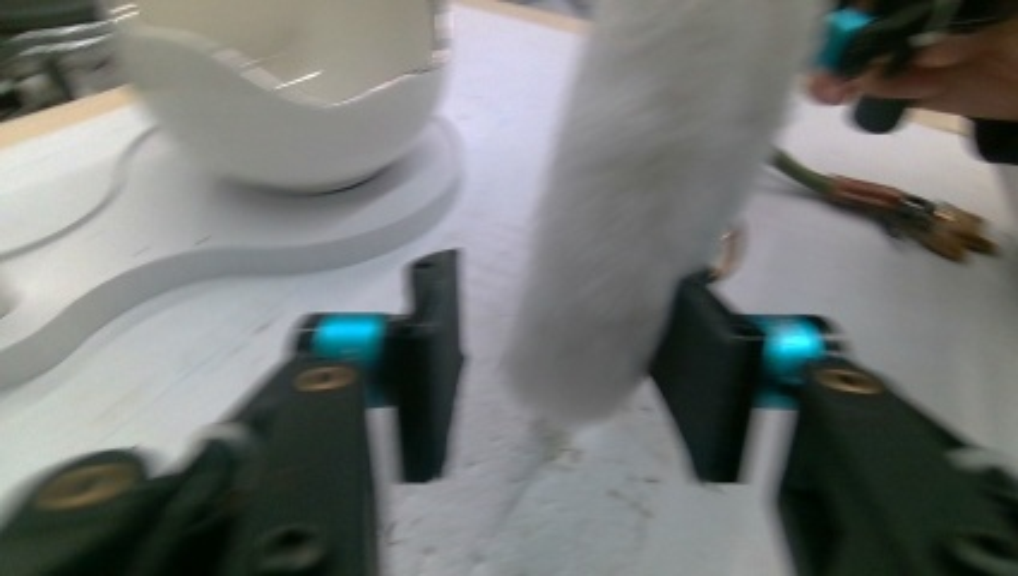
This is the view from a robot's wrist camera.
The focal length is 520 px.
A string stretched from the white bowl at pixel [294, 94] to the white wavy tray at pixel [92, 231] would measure 111 mm.
